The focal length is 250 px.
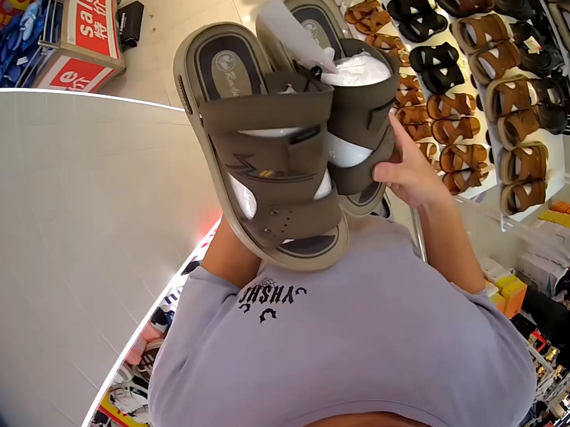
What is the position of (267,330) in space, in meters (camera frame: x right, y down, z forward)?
(-0.018, 0.107, 0.205)

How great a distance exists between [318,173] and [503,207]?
0.716 meters

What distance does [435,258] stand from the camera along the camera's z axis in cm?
31.2

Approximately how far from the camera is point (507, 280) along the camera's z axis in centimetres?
126.5

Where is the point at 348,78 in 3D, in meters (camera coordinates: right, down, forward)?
(0.048, -0.106, 0.166)

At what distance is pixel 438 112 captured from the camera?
2.452 ft

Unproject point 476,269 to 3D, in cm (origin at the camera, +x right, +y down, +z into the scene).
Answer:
(29.3, 9.4, 28.7)

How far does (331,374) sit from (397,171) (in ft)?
0.688

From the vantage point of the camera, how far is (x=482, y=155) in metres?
0.758

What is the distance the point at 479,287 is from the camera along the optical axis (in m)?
0.283

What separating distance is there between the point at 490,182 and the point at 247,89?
3.744 feet

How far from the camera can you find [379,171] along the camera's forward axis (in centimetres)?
23.2

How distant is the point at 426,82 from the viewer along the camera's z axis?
70.3 centimetres

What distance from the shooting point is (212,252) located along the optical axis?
321mm

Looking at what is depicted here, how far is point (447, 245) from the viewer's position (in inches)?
11.42

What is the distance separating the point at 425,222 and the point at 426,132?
48.15 inches
